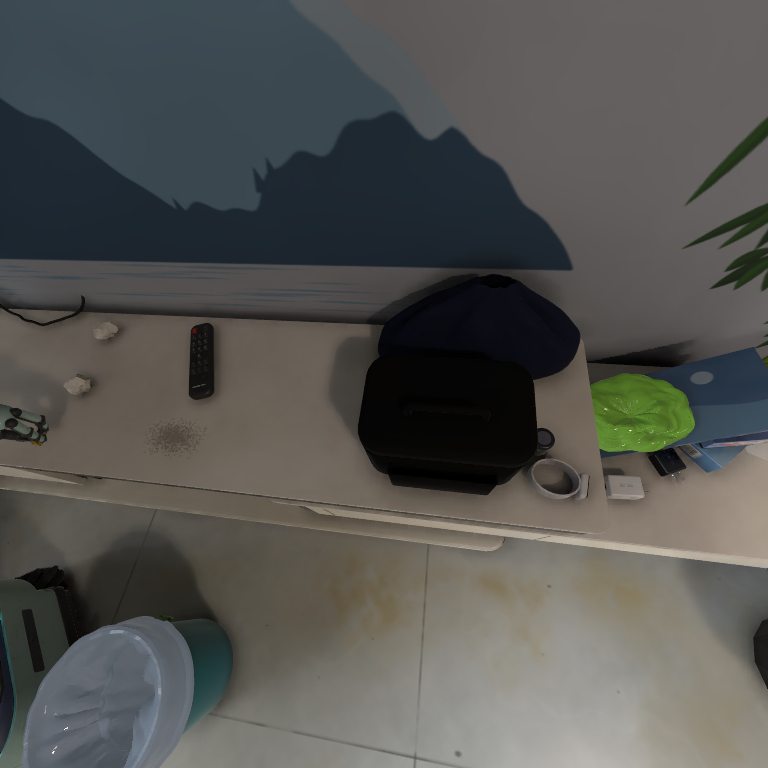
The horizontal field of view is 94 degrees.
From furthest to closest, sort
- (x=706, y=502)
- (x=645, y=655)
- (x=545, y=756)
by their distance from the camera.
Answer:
(x=645, y=655) > (x=545, y=756) > (x=706, y=502)

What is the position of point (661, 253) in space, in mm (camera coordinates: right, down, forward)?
(397, -187, 508)

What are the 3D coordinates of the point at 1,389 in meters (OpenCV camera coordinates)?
(-0.790, 0.011, 0.734)

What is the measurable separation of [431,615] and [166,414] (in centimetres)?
75.6

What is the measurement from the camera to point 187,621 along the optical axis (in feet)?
2.734

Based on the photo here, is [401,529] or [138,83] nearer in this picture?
[138,83]

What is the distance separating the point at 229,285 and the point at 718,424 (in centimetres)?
87.9

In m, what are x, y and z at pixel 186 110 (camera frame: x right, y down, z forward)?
(-0.230, -0.319, 0.414)

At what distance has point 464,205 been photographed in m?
0.479

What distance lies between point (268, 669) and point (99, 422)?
27.02 inches

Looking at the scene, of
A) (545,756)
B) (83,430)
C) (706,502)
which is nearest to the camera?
(706,502)

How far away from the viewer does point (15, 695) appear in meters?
0.687

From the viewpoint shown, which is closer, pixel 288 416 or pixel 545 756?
pixel 288 416

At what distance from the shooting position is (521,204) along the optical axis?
18.41 inches

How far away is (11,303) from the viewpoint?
0.853 meters

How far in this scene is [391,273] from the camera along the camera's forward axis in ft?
1.998

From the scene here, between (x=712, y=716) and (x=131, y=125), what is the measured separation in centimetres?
145.1

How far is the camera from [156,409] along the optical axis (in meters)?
0.677

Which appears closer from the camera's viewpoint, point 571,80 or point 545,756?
point 571,80

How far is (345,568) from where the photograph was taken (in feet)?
3.056

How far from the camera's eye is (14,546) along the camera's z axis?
104.1 cm

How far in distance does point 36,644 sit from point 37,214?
889 mm

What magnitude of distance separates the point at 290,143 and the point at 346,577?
933 millimetres
